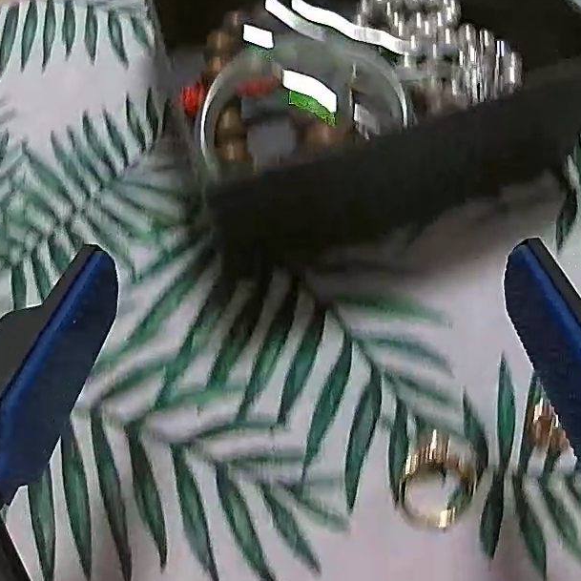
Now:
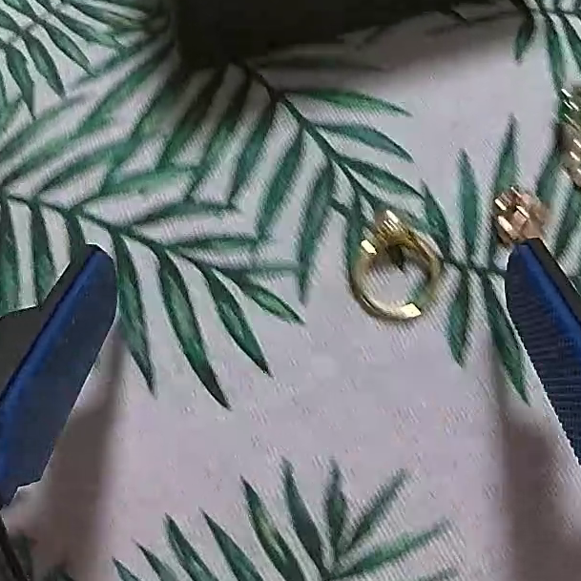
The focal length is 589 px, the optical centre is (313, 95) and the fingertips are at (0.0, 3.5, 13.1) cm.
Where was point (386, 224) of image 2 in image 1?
[429, 447]
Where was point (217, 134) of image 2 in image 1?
[266, 349]
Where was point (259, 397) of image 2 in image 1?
out of view
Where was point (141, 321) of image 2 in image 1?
[205, 528]
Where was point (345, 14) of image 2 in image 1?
[388, 219]
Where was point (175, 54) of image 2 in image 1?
[218, 260]
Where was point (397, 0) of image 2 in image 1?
[440, 189]
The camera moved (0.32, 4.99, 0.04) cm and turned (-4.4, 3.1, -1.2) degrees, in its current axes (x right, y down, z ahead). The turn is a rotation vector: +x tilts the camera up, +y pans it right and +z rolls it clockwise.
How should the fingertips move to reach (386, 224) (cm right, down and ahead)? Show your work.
Match in image 1: (429, 447)
Lens distortion: too large to triangulate
Depth by eye ≈ 14.5 cm
Right of the camera = (x − centre x) × depth / focal length = (386 − 313) × 14.5 / 589 = 1.8 cm
Down from the camera = (y − centre y) × depth / focal length = (224 − 95) × 14.5 / 589 = 3.2 cm
From the fingertips = (right, down, depth) − fingertips = (1.8, 3.2, 14.5) − (0.0, 3.5, 13.1) = (1.8, -0.3, 1.4) cm
Between the fingers? maybe
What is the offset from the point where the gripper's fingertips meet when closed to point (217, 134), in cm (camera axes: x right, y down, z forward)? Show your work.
Match in image 1: (266, 349)
Lens distortion: too large to triangulate
Depth by eye ≈ 16.2 cm
Right of the camera = (x − centre x) × depth / focal length = (217 − 313) × 16.2 / 589 = -2.6 cm
Down from the camera = (y − centre y) × depth / focal length = (134 − 95) × 16.2 / 589 = 1.1 cm
From the fingertips = (right, down, depth) − fingertips = (-2.6, 1.1, 16.2) − (0.0, 3.5, 13.1) = (-2.6, -2.4, 3.1) cm
Between the fingers? no
